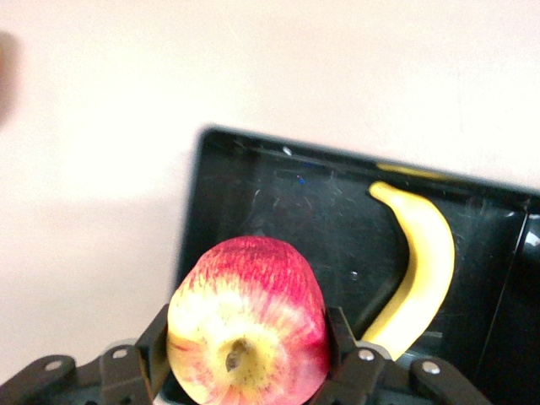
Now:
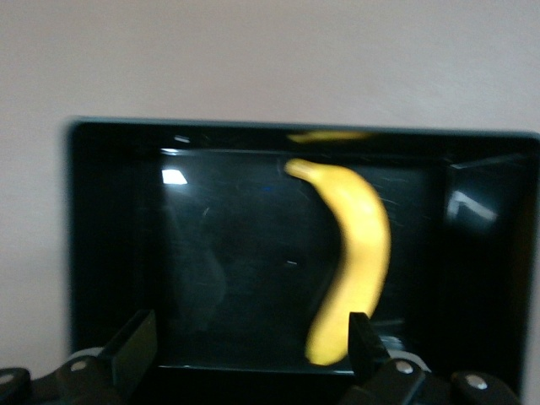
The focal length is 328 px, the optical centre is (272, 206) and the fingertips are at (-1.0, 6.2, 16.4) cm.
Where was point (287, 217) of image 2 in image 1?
[359, 231]
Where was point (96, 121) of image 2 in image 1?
[229, 130]
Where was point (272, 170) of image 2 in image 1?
[355, 187]
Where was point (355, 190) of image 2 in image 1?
[432, 222]
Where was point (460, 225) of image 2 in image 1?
[527, 268]
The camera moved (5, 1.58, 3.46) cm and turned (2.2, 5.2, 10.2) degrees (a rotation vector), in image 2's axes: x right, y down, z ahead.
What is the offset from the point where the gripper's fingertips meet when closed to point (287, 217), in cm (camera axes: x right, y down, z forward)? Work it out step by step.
Same point in image 1: (359, 231)
Lens distortion: small
With the camera's turn undone = (359, 231) rotated by (-2.2, -5.2, -10.2) degrees = (332, 230)
Shift in x = 332 - 287 = 45 px
Pixels from centre = 332 - 272 = 60 px
Depth = (focal length × move right - pixels from centre × move ahead) / shift = (328 × 5 - 60 × 3.46) / 45 = (1640 - 207.6) / 45 = 1432.4 / 45 = 31.8 cm
Right of the camera = (x - centre x) × depth / focal length = (287 - 272) × 31.8 / 328 = 1.5 cm
Down from the camera = (y - centre y) × depth / focal length = (217 - 206) × 31.8 / 328 = 1.1 cm
Offset = (right, down, depth) - fingertips = (1.5, 1.1, 31.8) - (-1.0, 6.2, 16.4) = (2.5, -5.1, 15.4) cm
Would closing now pinch that exact spot? no
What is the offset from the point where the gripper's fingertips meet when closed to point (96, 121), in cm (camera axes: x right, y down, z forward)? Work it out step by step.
Same point in image 1: (229, 130)
Lens distortion: small
With the camera's turn undone = (229, 130) rotated by (-2.2, -5.2, -10.2) degrees = (187, 153)
Shift in x = 187 - 96 = 91 px
Pixels from centre = 187 - 272 = -85 px
Depth = (focal length × move right - pixels from centre × move ahead) / shift = (328 × 5 - (-85) × 3.46) / 91 = (1640 - (-294.1)) / 91 = 1934.1 / 91 = 21.3 cm
Right of the camera ≈ -11.6 cm
Down from the camera ≈ -5.6 cm
Offset = (right, down, depth) - fingertips = (-11.6, -5.6, 21.3) - (-1.0, 6.2, 16.4) = (-10.6, -11.8, 4.9) cm
Would closing now pinch that exact spot? no
